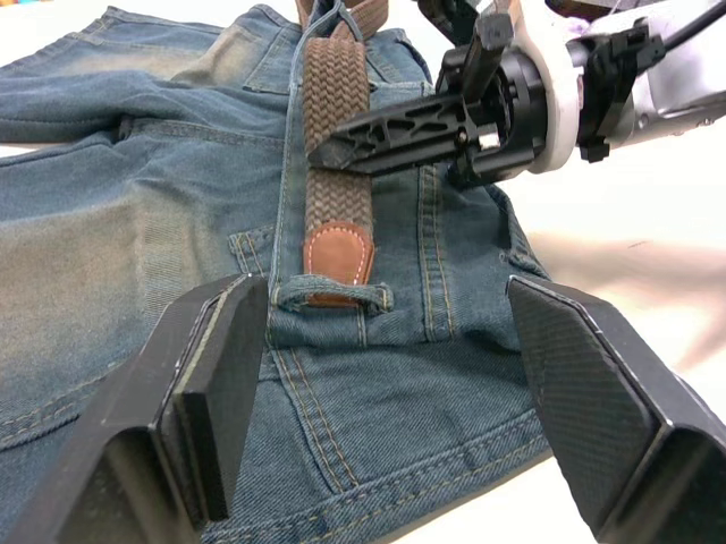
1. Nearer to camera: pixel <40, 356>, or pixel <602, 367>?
For pixel <40, 356> versus pixel <602, 367>, closer to the camera is pixel <602, 367>.
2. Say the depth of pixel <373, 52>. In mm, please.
Pixel <373, 52> has a depth from the camera of 430 millimeters.
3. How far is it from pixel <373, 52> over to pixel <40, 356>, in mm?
The 3D distance between pixel <373, 52> and pixel <40, 356> comes to 378 millimeters.
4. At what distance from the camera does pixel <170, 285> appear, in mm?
Pixel <170, 285> sits 211 millimeters from the camera.
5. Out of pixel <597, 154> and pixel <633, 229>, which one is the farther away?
From the camera's viewpoint, the farther of pixel <597, 154> and pixel <633, 229> is pixel <633, 229>.
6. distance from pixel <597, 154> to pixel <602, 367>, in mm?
The actual distance between pixel <597, 154> and pixel <602, 367> is close to 171 millimeters.
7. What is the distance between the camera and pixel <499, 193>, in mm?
Measured from the camera, pixel <499, 193> is 242 millimeters away.
